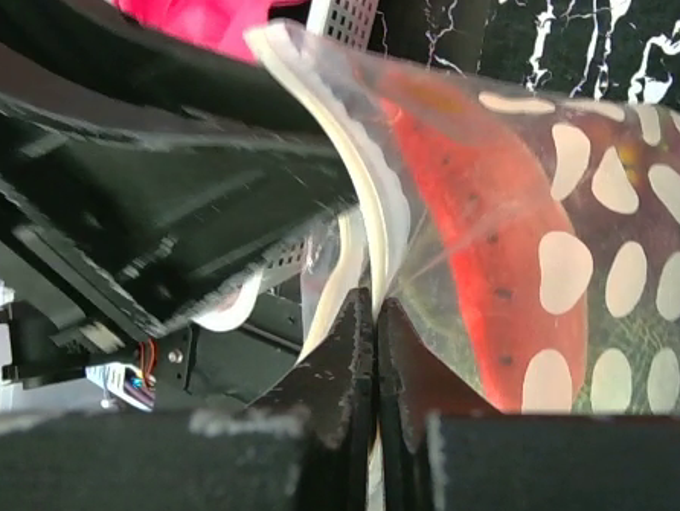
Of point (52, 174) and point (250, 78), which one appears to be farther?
point (250, 78)

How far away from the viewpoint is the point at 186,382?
60.7 centimetres

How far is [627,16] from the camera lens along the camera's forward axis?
0.35 m

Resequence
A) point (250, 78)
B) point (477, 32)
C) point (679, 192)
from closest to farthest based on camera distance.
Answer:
point (250, 78)
point (679, 192)
point (477, 32)

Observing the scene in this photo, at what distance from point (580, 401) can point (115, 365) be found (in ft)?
1.94

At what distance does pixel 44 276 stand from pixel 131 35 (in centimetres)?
7.5

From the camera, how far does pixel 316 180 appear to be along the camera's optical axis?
166 mm

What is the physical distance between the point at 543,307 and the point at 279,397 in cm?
13.4

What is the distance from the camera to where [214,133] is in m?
0.15

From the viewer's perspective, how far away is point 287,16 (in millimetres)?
396

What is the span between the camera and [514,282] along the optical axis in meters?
0.18

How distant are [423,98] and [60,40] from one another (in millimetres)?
106

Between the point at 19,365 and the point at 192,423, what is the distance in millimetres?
558

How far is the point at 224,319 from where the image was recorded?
421mm

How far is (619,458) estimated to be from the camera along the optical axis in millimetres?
32

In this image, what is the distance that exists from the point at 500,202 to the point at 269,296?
381 mm

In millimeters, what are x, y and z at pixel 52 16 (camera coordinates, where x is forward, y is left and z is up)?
(170, 81, 68)

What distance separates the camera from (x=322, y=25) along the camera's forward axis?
36.6 centimetres

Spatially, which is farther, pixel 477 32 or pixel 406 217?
pixel 477 32

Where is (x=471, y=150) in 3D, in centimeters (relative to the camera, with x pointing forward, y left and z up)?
(17.9, -4.0, 3.2)

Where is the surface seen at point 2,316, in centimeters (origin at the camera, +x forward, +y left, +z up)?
(51.8, 28.1, -5.0)

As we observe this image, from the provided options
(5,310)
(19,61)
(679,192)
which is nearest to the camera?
(19,61)

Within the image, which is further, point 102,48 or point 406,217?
point 102,48
